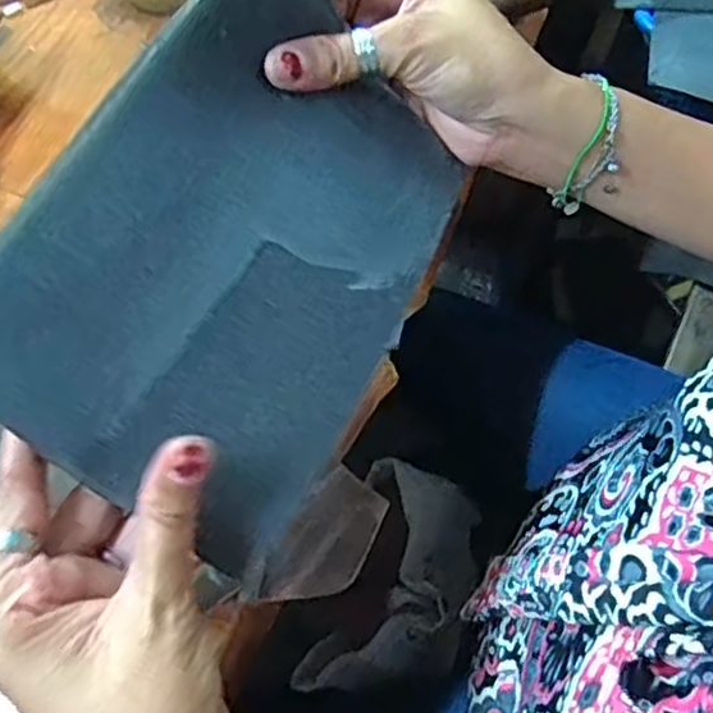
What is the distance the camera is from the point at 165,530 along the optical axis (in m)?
0.271

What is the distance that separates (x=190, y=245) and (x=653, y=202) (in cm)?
21.6

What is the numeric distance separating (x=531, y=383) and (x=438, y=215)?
0.482 meters

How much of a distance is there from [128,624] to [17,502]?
0.180 ft

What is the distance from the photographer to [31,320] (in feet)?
0.883

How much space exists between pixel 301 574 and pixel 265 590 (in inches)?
0.64

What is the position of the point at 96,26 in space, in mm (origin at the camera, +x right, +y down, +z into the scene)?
(-172, -223, 536)

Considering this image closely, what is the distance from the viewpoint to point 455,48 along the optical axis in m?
0.306

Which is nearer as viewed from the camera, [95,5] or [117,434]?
[117,434]

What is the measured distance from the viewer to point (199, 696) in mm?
268

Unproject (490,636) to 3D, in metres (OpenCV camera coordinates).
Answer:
(0.069, 0.140, 0.398)

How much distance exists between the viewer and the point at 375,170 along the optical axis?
1.076 feet

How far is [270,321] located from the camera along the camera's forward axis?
1.000 feet

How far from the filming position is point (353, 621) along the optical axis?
58.3cm

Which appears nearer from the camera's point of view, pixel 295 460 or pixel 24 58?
pixel 295 460

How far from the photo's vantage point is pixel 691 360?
68.7cm

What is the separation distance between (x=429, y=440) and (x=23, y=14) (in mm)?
533

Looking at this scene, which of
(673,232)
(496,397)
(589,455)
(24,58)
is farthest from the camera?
(496,397)

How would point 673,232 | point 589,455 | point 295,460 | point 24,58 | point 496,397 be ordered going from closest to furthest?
point 295,460
point 673,232
point 589,455
point 24,58
point 496,397

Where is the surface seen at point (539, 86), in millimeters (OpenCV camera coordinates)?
(79, -116, 320)

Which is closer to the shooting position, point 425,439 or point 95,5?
point 95,5

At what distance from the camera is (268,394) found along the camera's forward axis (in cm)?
30.2

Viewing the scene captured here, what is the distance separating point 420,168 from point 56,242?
0.495 ft
